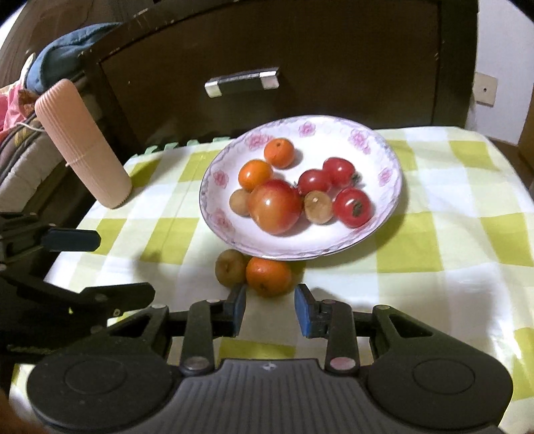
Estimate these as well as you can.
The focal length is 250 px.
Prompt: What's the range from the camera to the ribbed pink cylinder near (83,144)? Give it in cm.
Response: 22.1 cm from the camera.

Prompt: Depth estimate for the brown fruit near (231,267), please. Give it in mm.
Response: That's 185 mm.

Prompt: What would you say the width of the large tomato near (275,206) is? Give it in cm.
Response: 4.2 cm or so.

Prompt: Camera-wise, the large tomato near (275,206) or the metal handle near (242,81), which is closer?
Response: I'd say the large tomato.

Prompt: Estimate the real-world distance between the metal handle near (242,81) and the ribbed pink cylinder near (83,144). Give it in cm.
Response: About 20.4 cm, straight-line.

